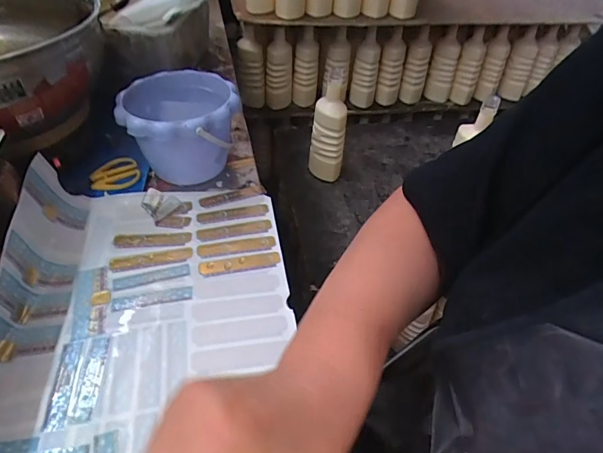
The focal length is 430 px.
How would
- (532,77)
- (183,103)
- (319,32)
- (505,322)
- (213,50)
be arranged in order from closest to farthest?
(505,322), (183,103), (213,50), (319,32), (532,77)

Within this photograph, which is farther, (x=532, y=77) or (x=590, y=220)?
(x=532, y=77)

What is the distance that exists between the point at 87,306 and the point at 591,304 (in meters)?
0.440

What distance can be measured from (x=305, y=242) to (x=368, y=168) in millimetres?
358

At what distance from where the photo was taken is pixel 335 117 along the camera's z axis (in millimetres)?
930

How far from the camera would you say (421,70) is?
144.7cm

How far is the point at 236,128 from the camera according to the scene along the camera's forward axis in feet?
2.287

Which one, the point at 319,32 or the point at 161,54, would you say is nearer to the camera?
the point at 161,54

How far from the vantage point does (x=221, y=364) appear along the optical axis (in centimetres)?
40.7

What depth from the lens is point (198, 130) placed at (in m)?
0.506

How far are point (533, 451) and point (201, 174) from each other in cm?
49.6

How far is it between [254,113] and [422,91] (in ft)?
1.965

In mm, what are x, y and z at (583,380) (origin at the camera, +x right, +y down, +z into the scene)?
(127, 69, 193)

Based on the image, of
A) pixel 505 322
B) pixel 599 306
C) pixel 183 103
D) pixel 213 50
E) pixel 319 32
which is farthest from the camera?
pixel 319 32

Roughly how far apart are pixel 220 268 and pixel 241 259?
0.087ft

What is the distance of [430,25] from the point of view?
4.454 ft

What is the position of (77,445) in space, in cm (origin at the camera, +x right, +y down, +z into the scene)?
(-18.3, 17.9, 34.9)

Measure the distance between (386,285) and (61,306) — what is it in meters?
0.348

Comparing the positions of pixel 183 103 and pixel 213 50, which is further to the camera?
pixel 213 50

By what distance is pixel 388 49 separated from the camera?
1.401 meters

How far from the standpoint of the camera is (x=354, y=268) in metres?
0.319

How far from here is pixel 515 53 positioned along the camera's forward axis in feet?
4.691

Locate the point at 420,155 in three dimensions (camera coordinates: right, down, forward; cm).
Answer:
(34.0, -20.2, 121.8)
